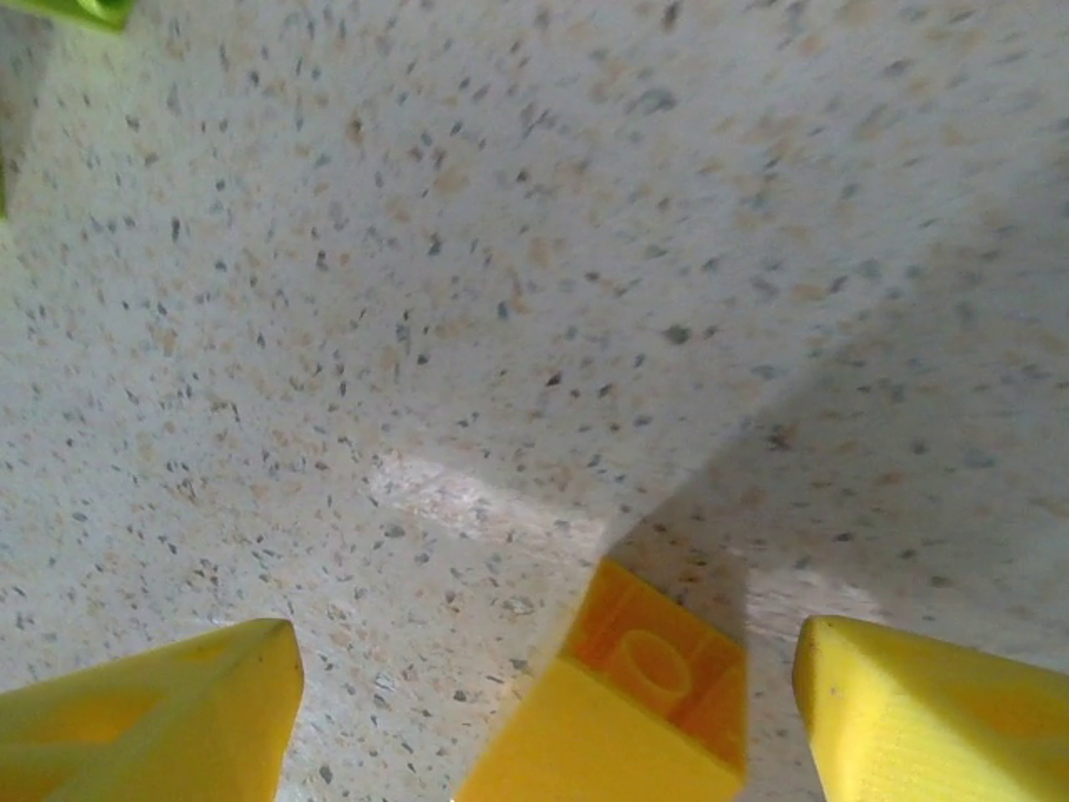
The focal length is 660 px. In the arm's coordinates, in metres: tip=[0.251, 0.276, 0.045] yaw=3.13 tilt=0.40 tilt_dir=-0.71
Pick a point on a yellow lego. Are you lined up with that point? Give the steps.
Yellow lego: pixel (625, 710)
Going straight down, the gripper lands at: (563, 620)
Offset right in the picture ≈ 0.011 m
Offset up in the picture ≈ -0.009 m
Picture right, in the arm's axes = (cos(yaw), sin(yaw)) = (cos(3.13), sin(3.13)) = (-1.000, 0.012)
Picture up, in the arm's axes = (-sin(yaw), cos(yaw)) = (-0.012, -1.000)
Move = offset right · picture right + offset up · picture up = 0.011 · (-1.000, 0.012) + (-0.009) · (-0.012, -1.000) = (-0.011, 0.009) m
New position = tip + move = (0.251, 0.276) + (-0.011, 0.009) = (0.240, 0.285) m
Distance to move = √((-0.011)² + 0.009²) = 0.014 m
Lined up (within 0.02 m)? 0.014 < 0.02, so yes
